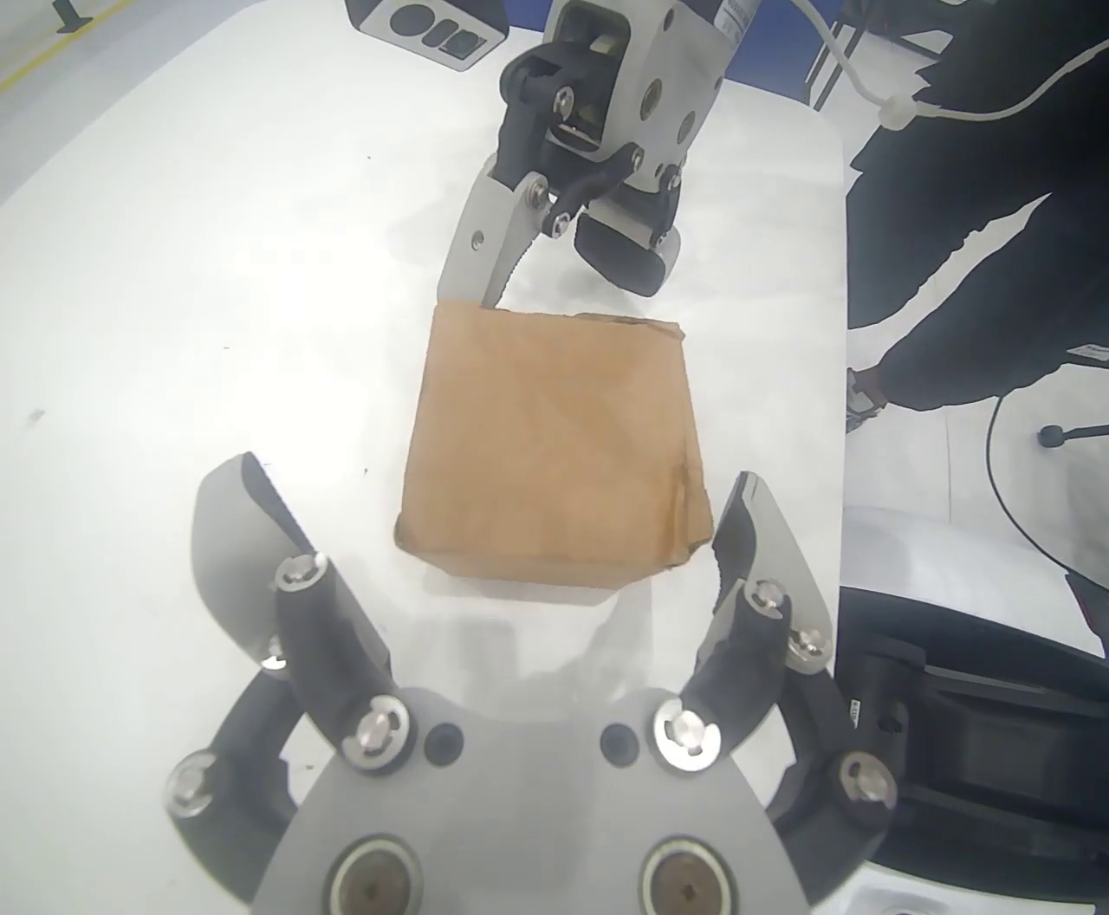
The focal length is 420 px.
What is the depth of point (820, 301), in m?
0.252
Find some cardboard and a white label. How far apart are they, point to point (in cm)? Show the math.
Cardboard: at (556, 456), depth ≈ 11.7 cm
White label: at (737, 14), depth ≈ 11.9 cm
Gap across the image ≈ 15.1 cm
Depth gap = 11.9 − 11.7 = 0.2 cm
Total distance = √(gap across the image² + depth gap²) = √(15.1² + 0.2²) = 15.1 cm
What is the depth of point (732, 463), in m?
0.207
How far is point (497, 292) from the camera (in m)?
0.146
